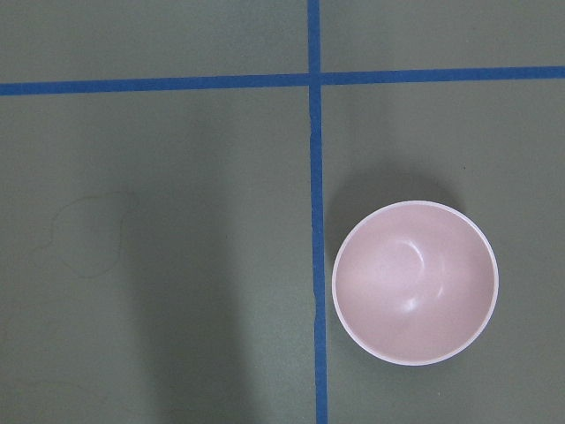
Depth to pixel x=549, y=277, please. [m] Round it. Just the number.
0.35
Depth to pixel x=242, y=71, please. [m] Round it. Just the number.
0.34
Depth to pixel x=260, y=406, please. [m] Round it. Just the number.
0.36
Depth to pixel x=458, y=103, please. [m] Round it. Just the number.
0.34
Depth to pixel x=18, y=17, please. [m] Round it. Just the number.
0.34
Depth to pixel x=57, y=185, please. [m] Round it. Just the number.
0.35
